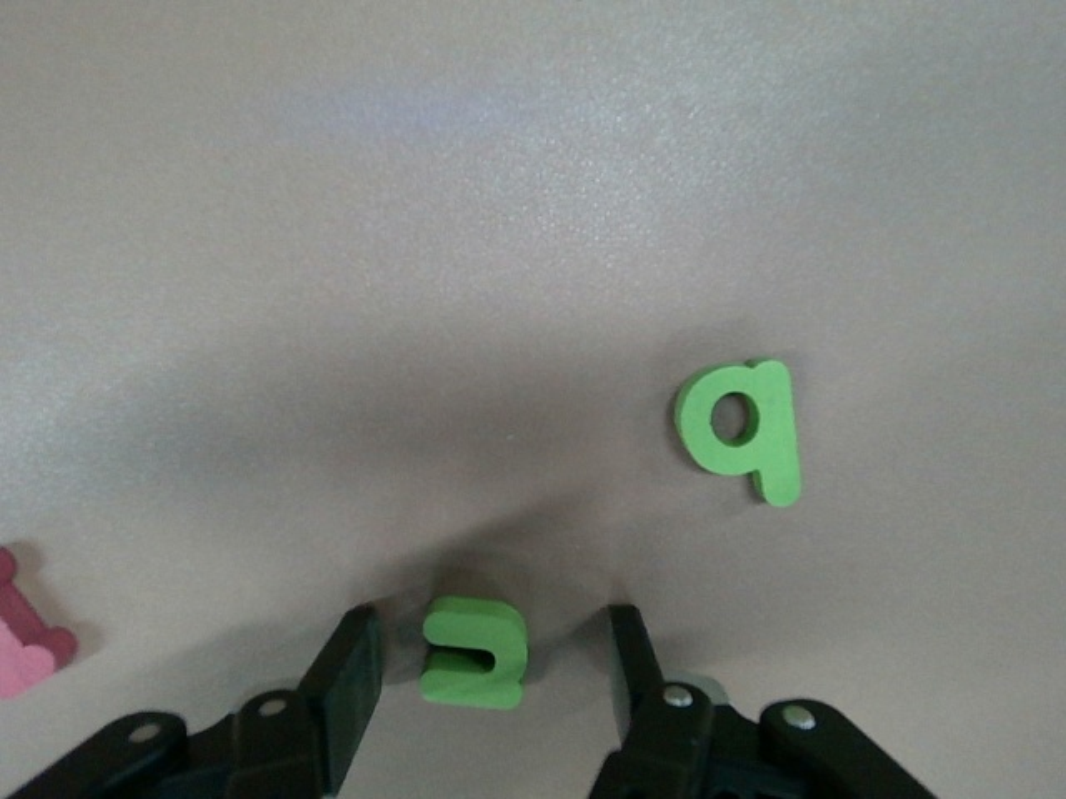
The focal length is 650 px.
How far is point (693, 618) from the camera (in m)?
0.152
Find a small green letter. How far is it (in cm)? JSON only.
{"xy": [763, 453], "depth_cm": 13.7}
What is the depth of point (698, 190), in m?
0.135
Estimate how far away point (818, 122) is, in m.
0.132
